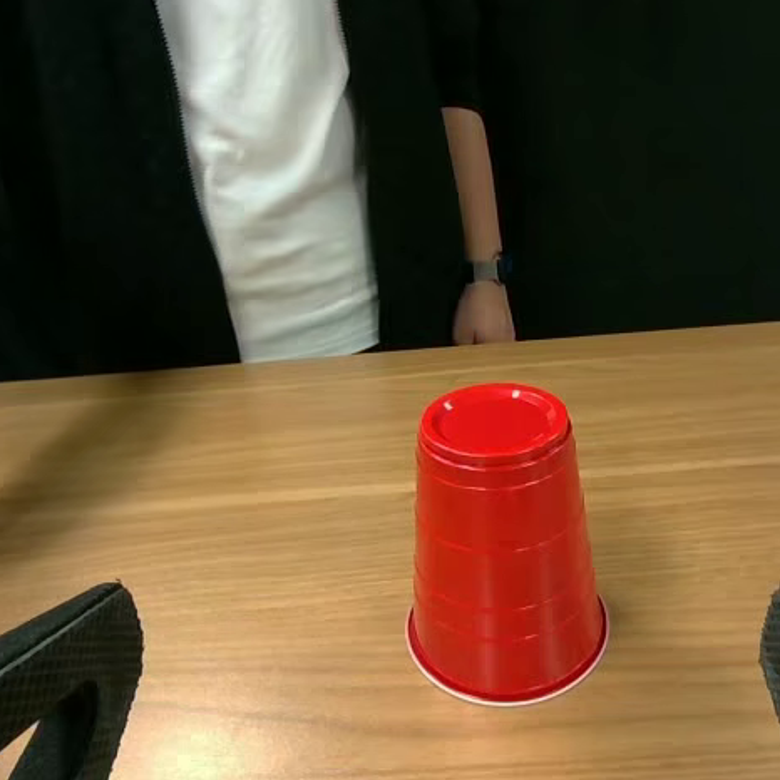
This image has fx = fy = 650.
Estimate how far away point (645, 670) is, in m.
0.281
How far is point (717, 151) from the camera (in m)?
0.782
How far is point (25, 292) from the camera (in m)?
0.658
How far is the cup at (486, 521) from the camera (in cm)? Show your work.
Actual size ≈ 13.6 cm
Opposite edges: (462, 389), (521, 703)
Size in pixels = √((521 − 462)² + (703 − 389)²) = 319 px
Distance = focal length × actual size ÷ size in pixels = 650 × 13.6 ÷ 319 = 27.7 cm
